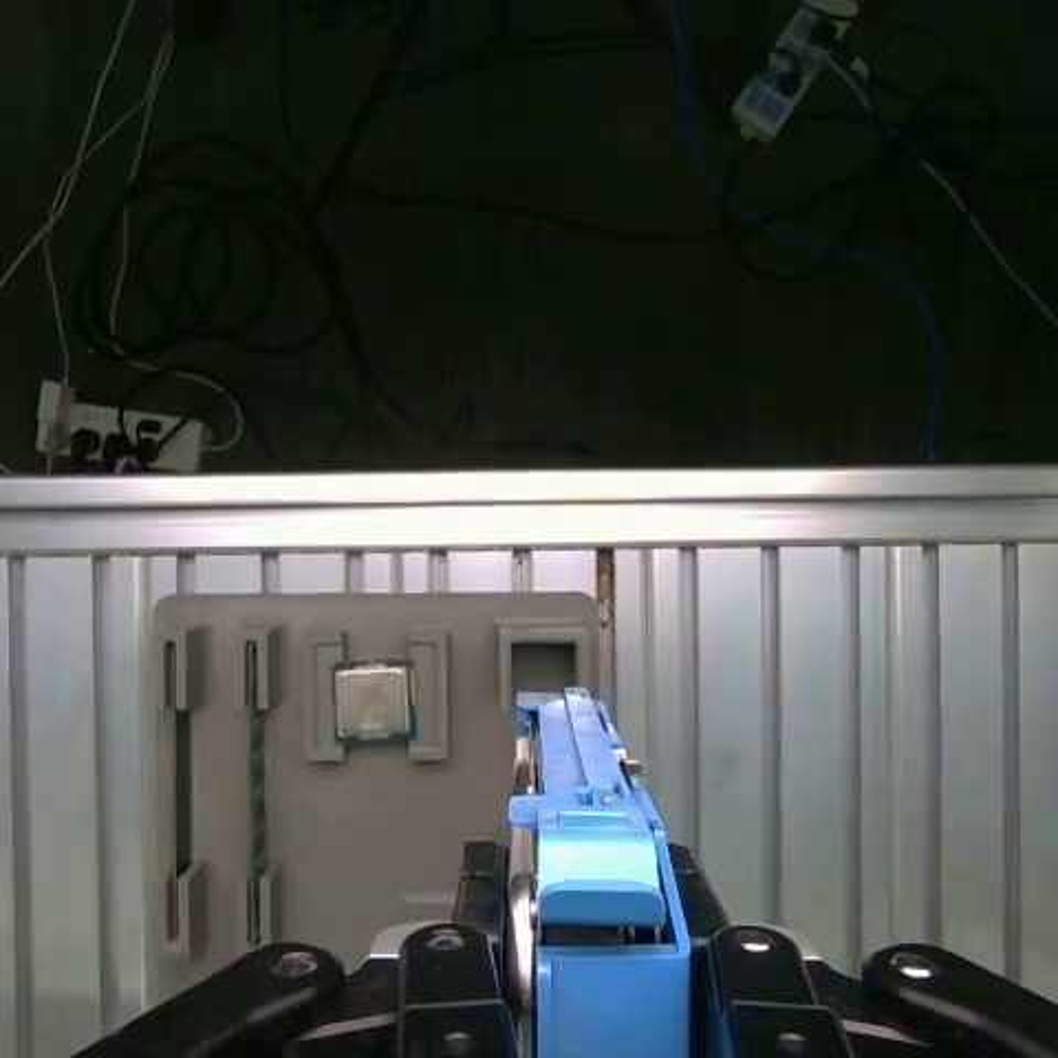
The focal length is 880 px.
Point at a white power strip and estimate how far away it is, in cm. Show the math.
Position in the image: (67, 419)
Edges: (38, 415), (198, 458)
Size in the image = √((198 - 38)² + (458 - 415)²) = 166 px
Actual size ≈ 22.1 cm
Depth = focal length × actual size / size in the image = 880 × 22.1 / 166 = 117.2 cm
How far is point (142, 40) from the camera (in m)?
1.225
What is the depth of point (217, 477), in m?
0.410
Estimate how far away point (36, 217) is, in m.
1.221
